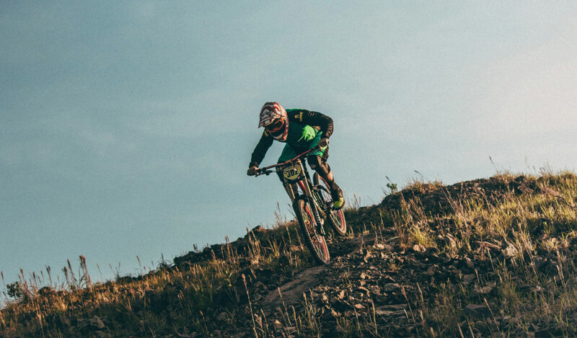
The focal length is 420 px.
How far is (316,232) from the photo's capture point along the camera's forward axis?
6102 millimetres

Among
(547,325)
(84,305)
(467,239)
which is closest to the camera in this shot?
(547,325)

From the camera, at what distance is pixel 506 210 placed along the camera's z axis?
295 inches

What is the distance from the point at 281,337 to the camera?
431cm

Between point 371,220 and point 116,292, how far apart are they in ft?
16.4

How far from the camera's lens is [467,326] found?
3828 millimetres

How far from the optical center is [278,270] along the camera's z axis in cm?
650

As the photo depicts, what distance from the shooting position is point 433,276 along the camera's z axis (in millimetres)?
5184

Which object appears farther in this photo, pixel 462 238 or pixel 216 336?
pixel 462 238

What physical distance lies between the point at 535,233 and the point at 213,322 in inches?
192

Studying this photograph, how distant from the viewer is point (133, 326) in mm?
5840

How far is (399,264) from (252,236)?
4.11 metres

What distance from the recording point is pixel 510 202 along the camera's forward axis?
803 cm

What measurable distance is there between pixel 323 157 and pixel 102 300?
14.4 feet

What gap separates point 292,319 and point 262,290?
1.19m

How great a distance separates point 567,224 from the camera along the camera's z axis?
20.7ft

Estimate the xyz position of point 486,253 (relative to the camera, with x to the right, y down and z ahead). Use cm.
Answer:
(263, 112, 559)

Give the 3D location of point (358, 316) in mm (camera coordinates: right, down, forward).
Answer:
(747, 1571, 4461)

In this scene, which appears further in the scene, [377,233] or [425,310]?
[377,233]

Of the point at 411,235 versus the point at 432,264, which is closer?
the point at 432,264

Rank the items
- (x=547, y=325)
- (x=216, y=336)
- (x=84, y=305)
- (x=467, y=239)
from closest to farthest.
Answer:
(x=547, y=325) → (x=216, y=336) → (x=467, y=239) → (x=84, y=305)

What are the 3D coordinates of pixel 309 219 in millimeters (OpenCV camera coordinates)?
(307, 729, 6062)

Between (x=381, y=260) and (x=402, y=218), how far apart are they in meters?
2.24
